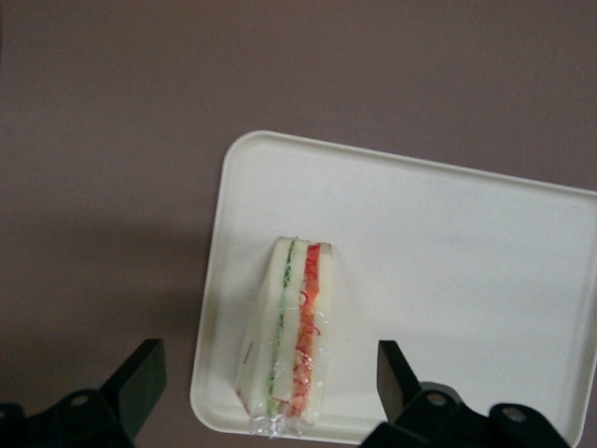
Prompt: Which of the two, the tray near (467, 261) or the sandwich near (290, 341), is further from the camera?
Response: the tray

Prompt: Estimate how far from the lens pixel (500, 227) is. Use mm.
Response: about 343 millimetres

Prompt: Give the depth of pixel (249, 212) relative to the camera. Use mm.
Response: about 318 millimetres

